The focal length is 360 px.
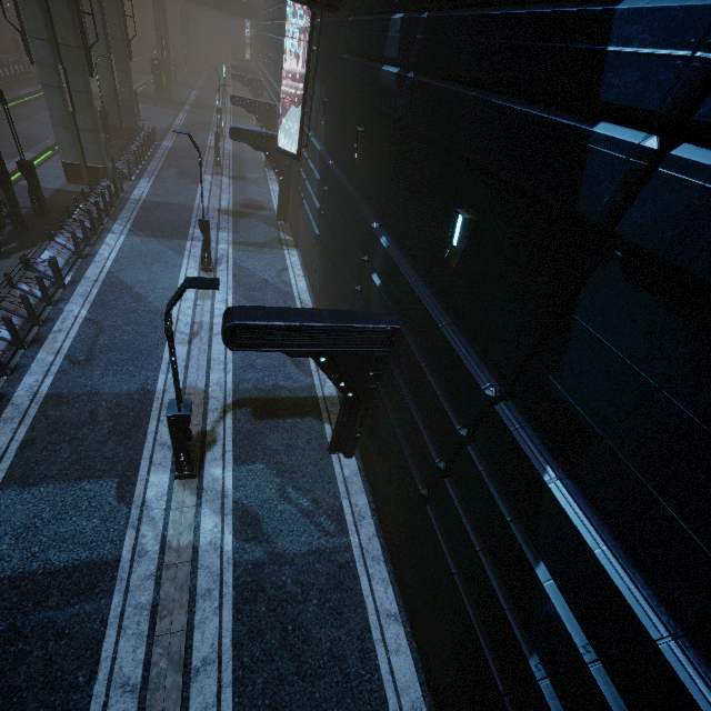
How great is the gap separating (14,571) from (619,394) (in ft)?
35.2

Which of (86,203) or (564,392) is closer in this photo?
(564,392)

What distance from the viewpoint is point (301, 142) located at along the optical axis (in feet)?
56.4

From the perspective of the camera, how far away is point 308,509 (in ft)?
30.4

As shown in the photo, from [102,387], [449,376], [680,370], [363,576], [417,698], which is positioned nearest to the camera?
[680,370]

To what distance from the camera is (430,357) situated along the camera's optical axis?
6.54 m

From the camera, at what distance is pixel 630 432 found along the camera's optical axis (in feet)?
11.3

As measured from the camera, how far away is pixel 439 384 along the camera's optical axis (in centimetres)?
640

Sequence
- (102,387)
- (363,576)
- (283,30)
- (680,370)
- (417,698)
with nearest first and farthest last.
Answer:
(680,370) < (417,698) < (363,576) < (102,387) < (283,30)

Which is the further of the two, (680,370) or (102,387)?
(102,387)

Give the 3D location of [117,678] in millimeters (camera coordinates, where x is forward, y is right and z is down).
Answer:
(6246, -4187, 5670)

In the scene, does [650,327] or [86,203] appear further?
[86,203]

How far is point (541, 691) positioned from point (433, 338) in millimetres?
4890

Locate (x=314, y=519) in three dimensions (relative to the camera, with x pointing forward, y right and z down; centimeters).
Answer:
(910, -104, 420)

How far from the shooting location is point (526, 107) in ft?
14.6

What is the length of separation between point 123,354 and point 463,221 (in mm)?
11505

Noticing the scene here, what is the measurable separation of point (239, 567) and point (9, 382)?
8.60m

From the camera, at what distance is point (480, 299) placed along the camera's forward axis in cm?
554

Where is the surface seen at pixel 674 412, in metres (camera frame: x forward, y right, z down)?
(3.11, 2.79, 0.50)

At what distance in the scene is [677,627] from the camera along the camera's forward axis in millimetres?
3107

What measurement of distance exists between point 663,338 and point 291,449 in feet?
30.0

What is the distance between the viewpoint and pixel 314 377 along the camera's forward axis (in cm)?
1303

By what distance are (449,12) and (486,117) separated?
2578 mm
